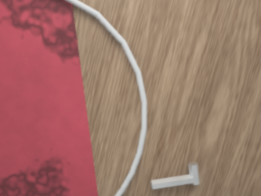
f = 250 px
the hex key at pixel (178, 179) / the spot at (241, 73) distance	4.5 inches
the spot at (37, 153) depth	9.3 inches
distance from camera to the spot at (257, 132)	9.7 inches
